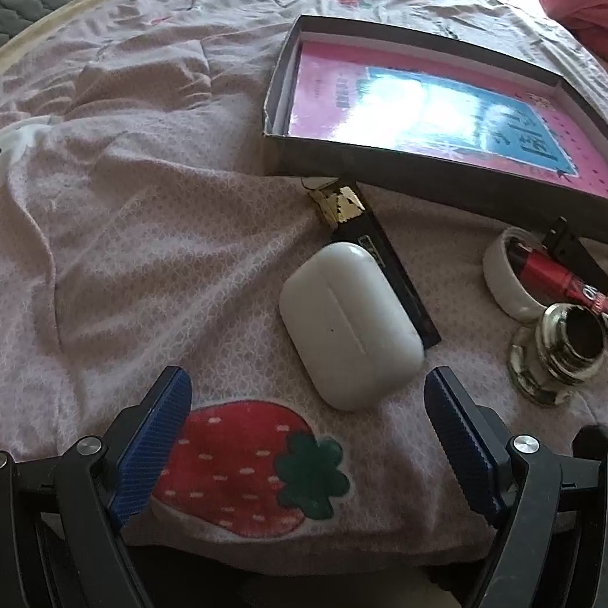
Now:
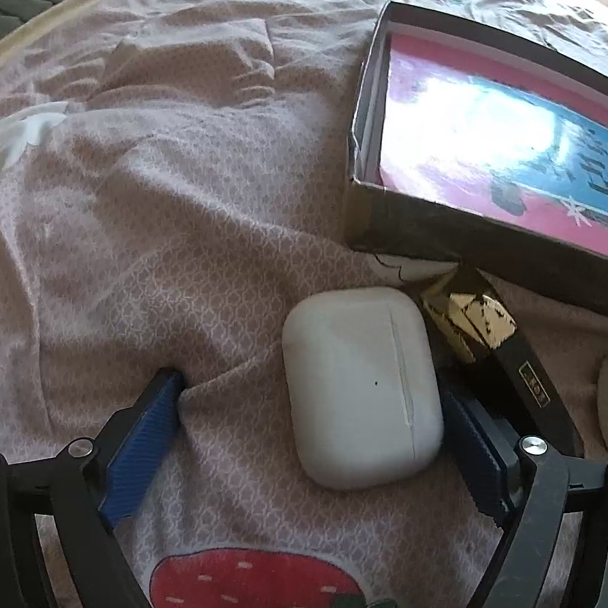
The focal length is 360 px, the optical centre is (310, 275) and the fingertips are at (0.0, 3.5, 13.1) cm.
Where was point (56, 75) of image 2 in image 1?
[34, 96]
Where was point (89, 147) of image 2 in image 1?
[79, 144]
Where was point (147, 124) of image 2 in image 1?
[121, 125]
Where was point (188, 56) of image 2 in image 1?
[143, 74]
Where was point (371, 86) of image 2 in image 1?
[282, 82]
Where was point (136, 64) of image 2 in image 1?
[103, 83]
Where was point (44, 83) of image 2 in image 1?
[24, 103]
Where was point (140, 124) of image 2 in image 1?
[115, 125]
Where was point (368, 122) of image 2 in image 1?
[280, 106]
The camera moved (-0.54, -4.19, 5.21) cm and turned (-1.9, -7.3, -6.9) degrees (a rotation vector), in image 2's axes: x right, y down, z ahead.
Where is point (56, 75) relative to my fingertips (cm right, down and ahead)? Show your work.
Match in image 1: (34, 96)
Lens distortion: too large to triangulate
Depth ≈ 18.4 cm
Right of the camera ≈ -18.7 cm
Down from the camera ≈ -14.7 cm
Offset = (right, down, depth) - fingertips = (-18.7, -14.7, 18.4) - (0.0, 3.5, 13.1) = (-18.7, -18.2, 5.3) cm
Between the fingers? no
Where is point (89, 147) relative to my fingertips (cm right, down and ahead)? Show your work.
Match in image 1: (79, 144)
Lens distortion: too large to triangulate
Depth ≈ 13.8 cm
Right of the camera ≈ -10.4 cm
Down from the camera ≈ -6.0 cm
Offset = (right, down, depth) - fingertips = (-10.4, -6.0, 13.8) - (0.0, 3.5, 13.1) = (-10.4, -9.5, 0.7) cm
Between the fingers? no
